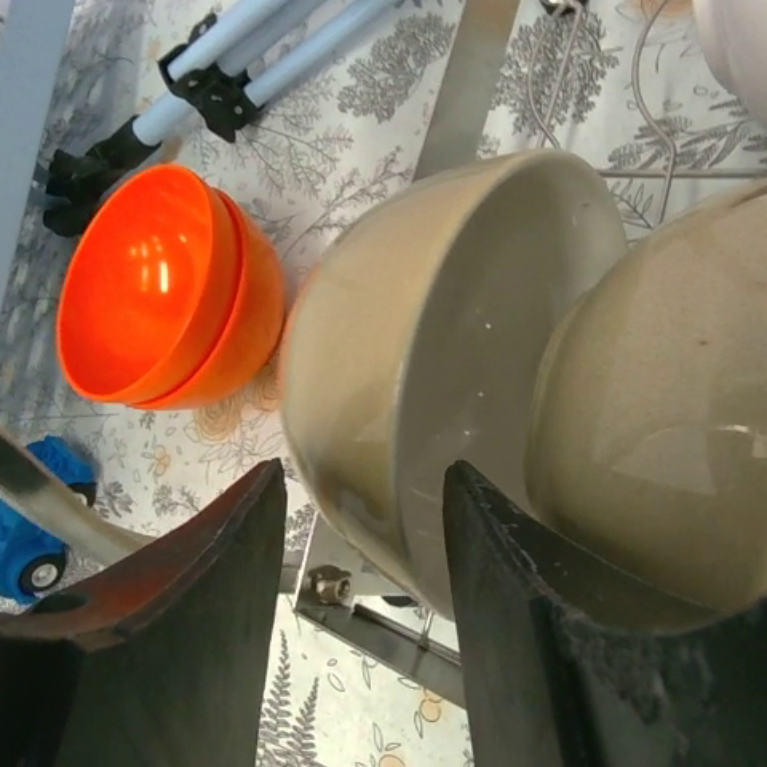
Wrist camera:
For the fingers to line up with the bowl at (403, 355), the hand should shift 8 millimetres to the right.
From where the picture was taken, the bowl at (403, 355) is about 126 millimetres away.
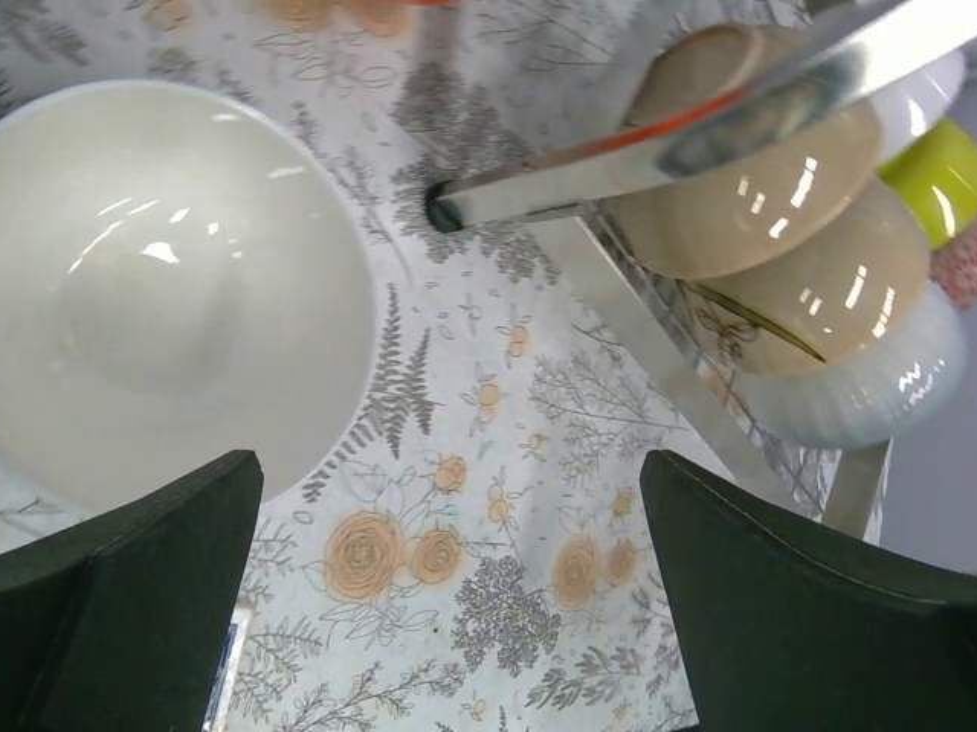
For the fingers to line up with the white bowl at (144, 293), the hand should shift 109 millimetres to the left.
From where the picture was taken, the red patterned bowl at (976, 258) is about 397 millimetres away.
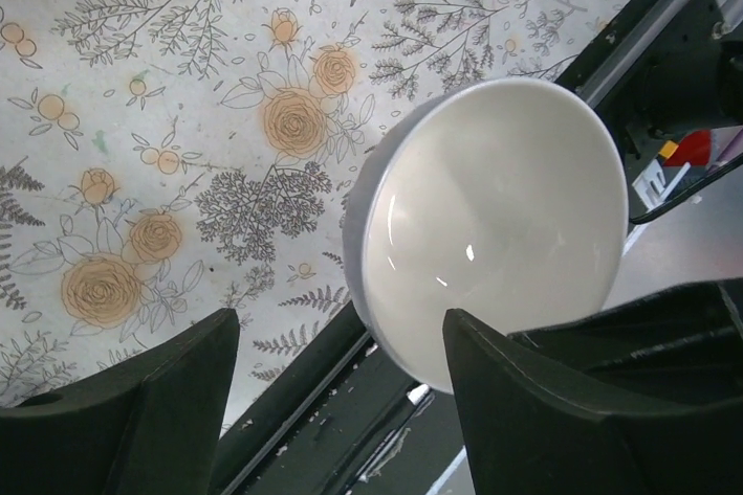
For the fingers to line up with the white bowl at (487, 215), the hand should shift 63 millimetres to the right.
From where the picture was taken, the white bowl is about 198 millimetres away.
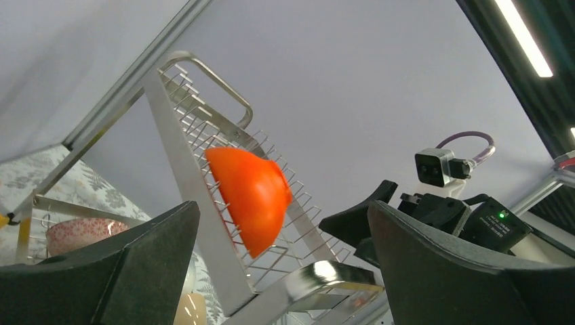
For the fingers to line up with the red-speckled bowl at (74, 233), the hand should shift 310 millimetres to the left.
From where the picture was taken, the red-speckled bowl at (74, 233) is about 420 millimetres away.
